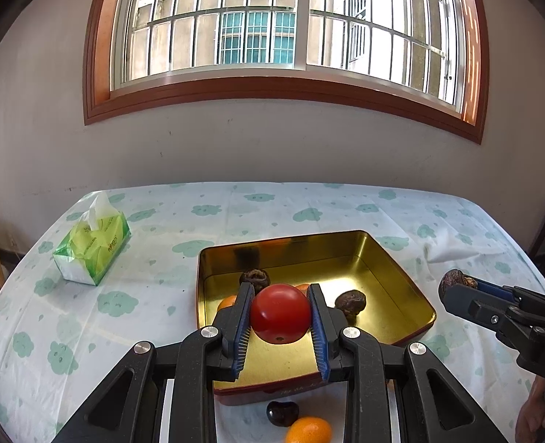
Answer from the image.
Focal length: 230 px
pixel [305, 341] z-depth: 21.5 centimetres
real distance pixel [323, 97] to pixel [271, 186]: 31.0 centimetres
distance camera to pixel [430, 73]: 65.5 centimetres
